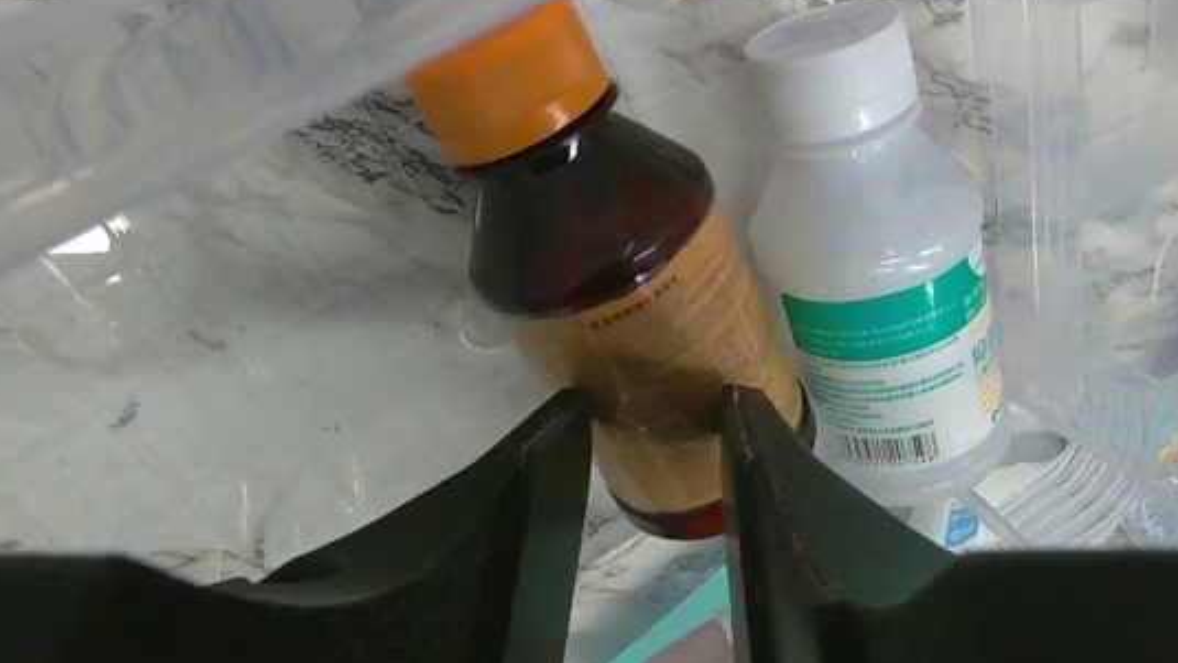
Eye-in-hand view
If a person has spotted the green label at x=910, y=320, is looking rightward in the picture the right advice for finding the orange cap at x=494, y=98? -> No
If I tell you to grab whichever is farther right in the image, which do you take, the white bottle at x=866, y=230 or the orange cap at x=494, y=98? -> The white bottle
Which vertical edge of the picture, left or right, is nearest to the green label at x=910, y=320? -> Right
